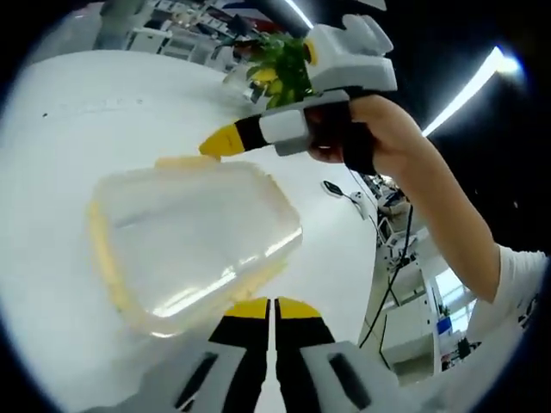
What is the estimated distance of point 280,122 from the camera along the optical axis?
0.351 feet

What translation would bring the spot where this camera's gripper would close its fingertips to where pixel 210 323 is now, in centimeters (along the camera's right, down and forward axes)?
(-5.4, 5.0, 1.3)

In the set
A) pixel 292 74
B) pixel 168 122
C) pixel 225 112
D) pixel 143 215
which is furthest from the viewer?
pixel 225 112

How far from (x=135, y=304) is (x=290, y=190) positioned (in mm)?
344

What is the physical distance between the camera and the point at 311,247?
31.3 centimetres

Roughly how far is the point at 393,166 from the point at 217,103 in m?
0.483

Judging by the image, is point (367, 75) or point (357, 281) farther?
point (357, 281)

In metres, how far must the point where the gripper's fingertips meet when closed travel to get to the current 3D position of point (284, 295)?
0.104

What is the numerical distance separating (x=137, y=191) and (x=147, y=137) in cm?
11.1

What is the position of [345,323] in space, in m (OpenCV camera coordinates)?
(0.124, 0.187, 0.248)

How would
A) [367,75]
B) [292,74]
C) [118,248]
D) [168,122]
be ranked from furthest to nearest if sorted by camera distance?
[292,74] → [168,122] → [118,248] → [367,75]

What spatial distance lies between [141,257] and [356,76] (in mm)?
222

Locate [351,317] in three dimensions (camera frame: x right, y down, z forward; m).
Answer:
(0.144, 0.190, 0.268)

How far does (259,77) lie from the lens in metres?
0.336

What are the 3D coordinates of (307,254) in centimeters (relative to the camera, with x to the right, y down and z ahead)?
(5.9, 6.8, 29.4)

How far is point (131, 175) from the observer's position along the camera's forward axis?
15.8 centimetres

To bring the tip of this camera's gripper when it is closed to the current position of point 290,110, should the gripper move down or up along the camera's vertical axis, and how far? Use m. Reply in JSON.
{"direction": "up", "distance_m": 0.116}

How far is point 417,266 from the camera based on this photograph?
2.138 m

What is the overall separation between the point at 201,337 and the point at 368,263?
18.82 inches

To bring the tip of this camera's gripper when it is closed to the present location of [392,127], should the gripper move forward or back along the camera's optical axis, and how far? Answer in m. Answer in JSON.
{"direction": "back", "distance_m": 0.023}

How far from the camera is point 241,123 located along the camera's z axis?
116 mm

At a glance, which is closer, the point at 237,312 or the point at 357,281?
the point at 237,312

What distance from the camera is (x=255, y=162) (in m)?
0.363

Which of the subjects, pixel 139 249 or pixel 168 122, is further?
pixel 168 122

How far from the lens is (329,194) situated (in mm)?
555

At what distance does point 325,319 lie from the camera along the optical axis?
0.228 m

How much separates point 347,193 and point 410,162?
2.146 ft
